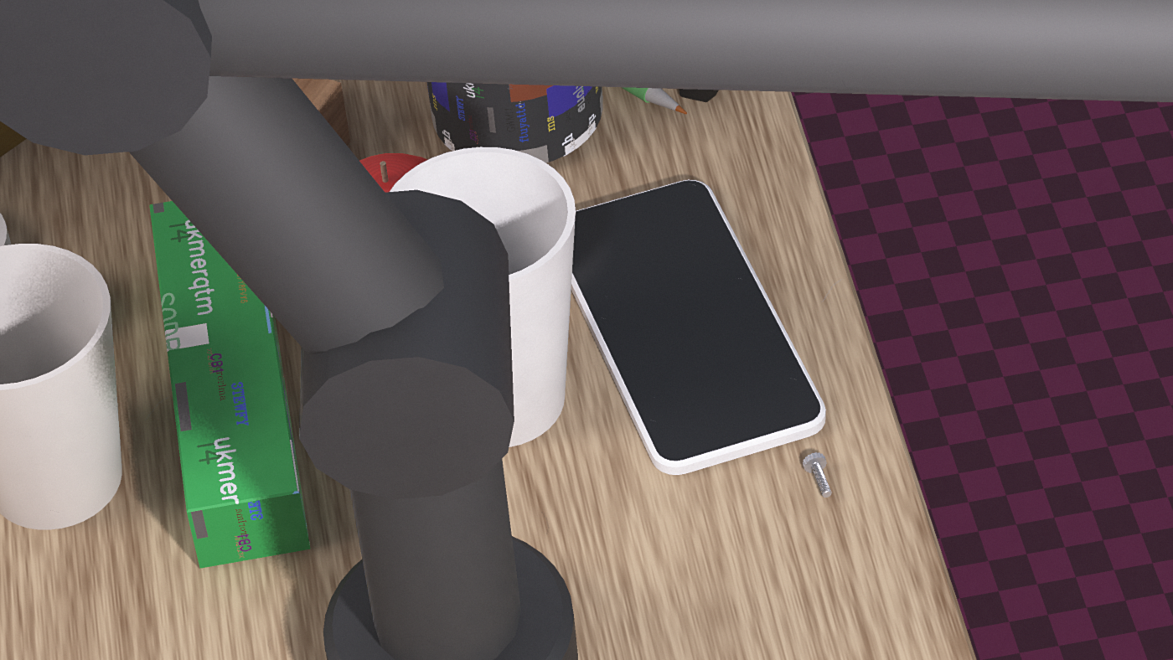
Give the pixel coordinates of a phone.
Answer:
(689, 330)

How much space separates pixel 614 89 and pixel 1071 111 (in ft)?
4.001

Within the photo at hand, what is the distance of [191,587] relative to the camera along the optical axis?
1.351 meters

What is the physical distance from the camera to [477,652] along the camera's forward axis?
126.4cm

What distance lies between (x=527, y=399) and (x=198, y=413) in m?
0.135

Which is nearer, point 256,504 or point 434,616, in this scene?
point 434,616

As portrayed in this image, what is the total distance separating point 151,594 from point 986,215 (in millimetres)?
1375

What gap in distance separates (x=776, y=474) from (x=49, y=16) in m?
0.466

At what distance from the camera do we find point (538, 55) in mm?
1028

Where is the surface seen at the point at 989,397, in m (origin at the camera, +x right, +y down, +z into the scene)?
(0.301, 0.050, 2.490)

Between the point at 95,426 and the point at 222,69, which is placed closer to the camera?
the point at 222,69

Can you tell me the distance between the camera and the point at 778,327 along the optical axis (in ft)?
4.647

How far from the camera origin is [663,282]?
143.8 cm

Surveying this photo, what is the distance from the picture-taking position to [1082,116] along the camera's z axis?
8.821ft

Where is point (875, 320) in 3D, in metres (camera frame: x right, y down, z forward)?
(0.221, -0.007, 2.551)

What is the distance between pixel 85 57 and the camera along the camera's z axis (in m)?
1.015

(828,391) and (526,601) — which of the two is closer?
(526,601)

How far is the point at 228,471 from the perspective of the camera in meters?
1.342
